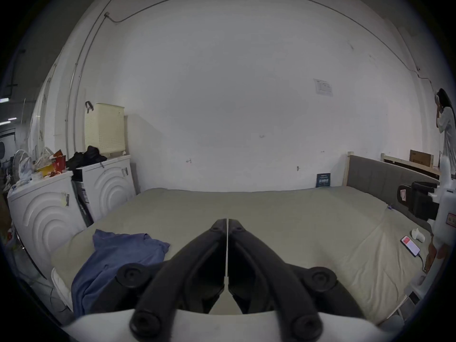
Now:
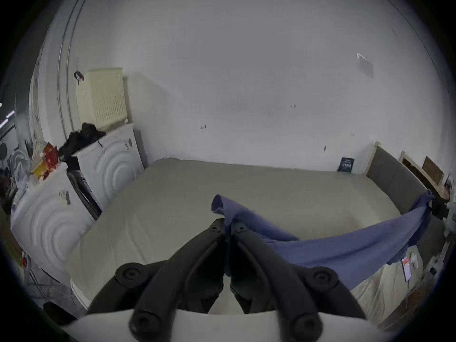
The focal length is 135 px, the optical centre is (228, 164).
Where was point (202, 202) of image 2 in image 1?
[184, 216]
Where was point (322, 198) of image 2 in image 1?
[296, 207]
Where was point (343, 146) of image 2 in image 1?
[314, 163]
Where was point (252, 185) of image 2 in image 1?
[230, 204]
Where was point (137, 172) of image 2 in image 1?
[129, 197]
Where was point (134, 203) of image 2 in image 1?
[126, 217]
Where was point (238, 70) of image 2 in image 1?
[215, 112]
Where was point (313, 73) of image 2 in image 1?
[275, 106]
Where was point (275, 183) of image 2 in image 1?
[251, 201]
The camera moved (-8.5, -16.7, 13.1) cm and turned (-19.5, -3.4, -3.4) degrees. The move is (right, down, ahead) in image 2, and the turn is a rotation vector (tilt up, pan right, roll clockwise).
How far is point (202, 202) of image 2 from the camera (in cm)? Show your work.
Match in image 1: (184, 216)
Lens distortion: too large to triangulate
Depth ≈ 67.5 cm
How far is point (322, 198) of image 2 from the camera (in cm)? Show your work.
Match in image 1: (296, 207)
Lens distortion: too large to triangulate
Depth ≈ 67.7 cm
